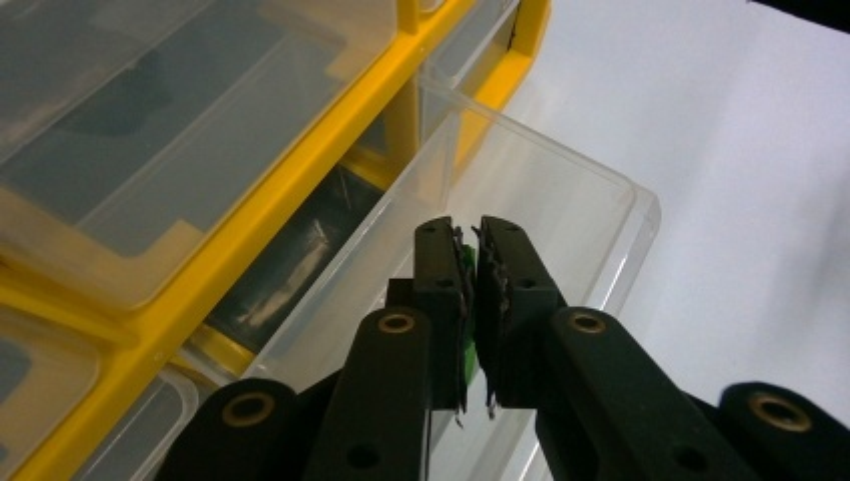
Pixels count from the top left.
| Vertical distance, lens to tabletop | 22cm |
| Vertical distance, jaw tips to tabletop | 12cm |
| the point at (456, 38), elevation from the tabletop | 11cm |
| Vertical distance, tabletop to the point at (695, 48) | 0cm |
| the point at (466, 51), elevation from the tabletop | 10cm |
